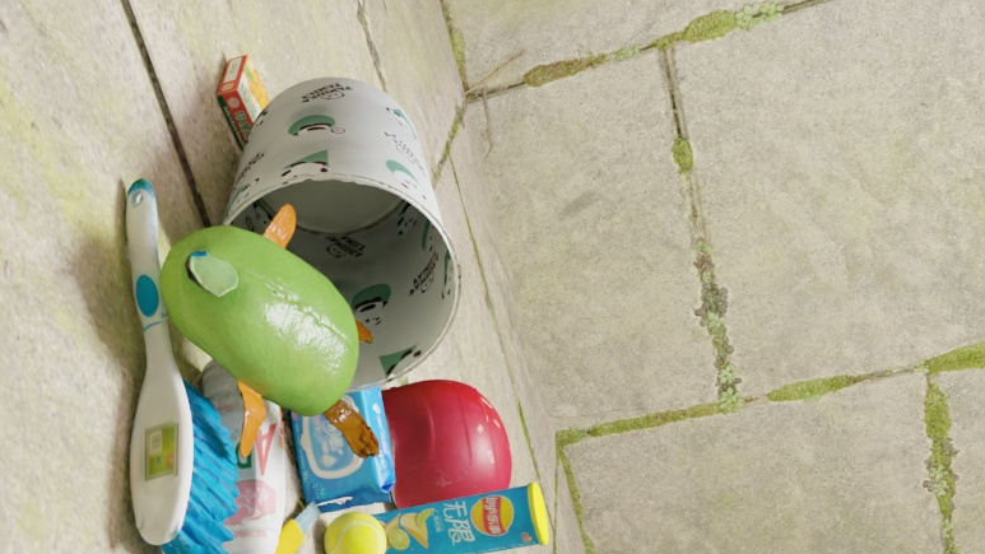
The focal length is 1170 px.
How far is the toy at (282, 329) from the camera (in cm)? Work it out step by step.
Endpoints: (240, 228), (357, 454)
Actual size ≈ 20.1 cm
Apparent size = √((357 - 240)² + (454 - 228)²) = 254 px
Distance from the camera = focal length · actual size / apparent size = 1170 · 20.1 / 254 = 92.6 cm
